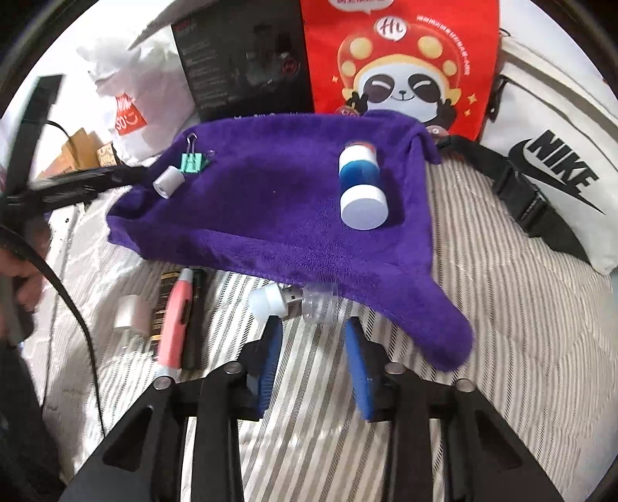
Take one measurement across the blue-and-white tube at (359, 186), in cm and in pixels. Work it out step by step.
Physical size ≈ 3.2 cm
Edges: (340, 187), (381, 185)
Size in the image = √((381 - 340)² + (187 - 185)²) = 41 px
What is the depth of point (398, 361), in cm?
13.2
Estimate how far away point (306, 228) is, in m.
0.19
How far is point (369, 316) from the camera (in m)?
0.15
